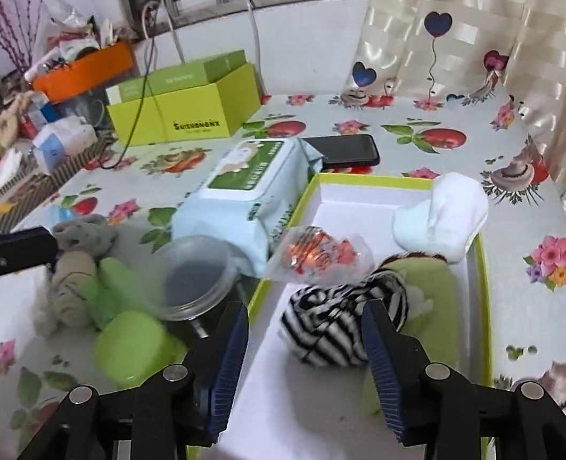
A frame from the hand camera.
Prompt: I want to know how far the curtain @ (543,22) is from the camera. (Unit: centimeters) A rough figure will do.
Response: approx. 30 centimeters

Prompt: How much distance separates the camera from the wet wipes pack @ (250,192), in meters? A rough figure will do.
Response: approx. 0.26 meters

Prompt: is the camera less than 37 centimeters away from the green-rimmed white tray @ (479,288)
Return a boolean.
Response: true

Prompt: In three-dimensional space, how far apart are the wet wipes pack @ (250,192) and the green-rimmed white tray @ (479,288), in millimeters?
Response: approx. 190 millimeters

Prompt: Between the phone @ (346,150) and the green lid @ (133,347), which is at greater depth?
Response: the phone

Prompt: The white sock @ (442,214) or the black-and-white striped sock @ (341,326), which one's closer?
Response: the black-and-white striped sock

